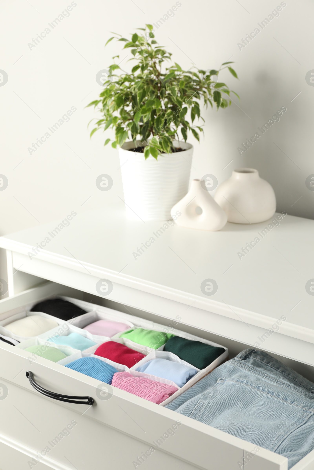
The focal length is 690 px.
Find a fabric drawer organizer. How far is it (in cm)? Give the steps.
Position in the image: (98, 341)
Edges: (4, 320), (215, 367)
Span in the image = sqrt((215 - 4)**2 + (367 - 320)**2) = 216 px
Real span ~ 39.4 cm
Depth = focal length * real span / span in the image = 690 * 39.4 / 216 = 125.9 cm
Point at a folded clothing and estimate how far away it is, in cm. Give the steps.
Position in the image: (143, 387)
Edges: (112, 379), (172, 394)
Span in the image = sqrt((172 - 112)**2 + (394 - 379)**2) = 62 px
Real span ~ 10.0 cm
Depth = focal length * real span / span in the image = 690 * 10.0 / 62 = 111.3 cm
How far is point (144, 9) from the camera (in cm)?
143.9
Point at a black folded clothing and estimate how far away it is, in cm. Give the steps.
Position in the image: (59, 309)
Edges: (34, 305), (85, 312)
Span in the image = sqrt((85 - 34)**2 + (312 - 305)**2) = 51 px
Real span ~ 10.3 cm
Depth = focal length * real span / span in the image = 690 * 10.3 / 51 = 139.4 cm
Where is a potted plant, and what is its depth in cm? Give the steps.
Position in the image: (156, 123)
Edges: (150, 219), (151, 26)
Span in the image = sqrt((151 - 150)**2 + (219 - 26)**2) = 193 px
Real span ~ 36.0 cm
Depth = focal length * real span / span in the image = 690 * 36.0 / 193 = 128.7 cm
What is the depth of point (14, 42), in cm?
166.8
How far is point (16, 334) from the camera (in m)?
1.257
